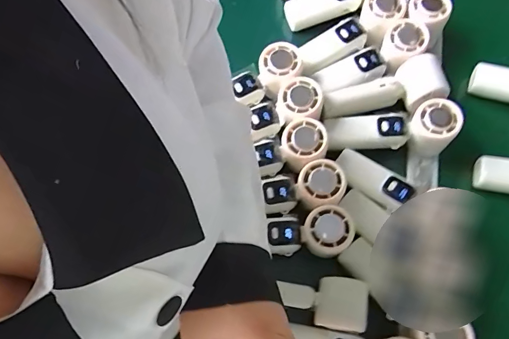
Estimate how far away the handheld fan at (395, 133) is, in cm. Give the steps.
Edge pixels: (328, 149), (463, 121)
Actual size ≈ 18.2 cm
Size in the image = sqrt((463 - 328)^2 + (149 - 121)^2) = 138 px
Focal length ≈ 370 px
Depth = focal length * actual size / size in the image = 370 * 18.2 / 138 = 48.8 cm
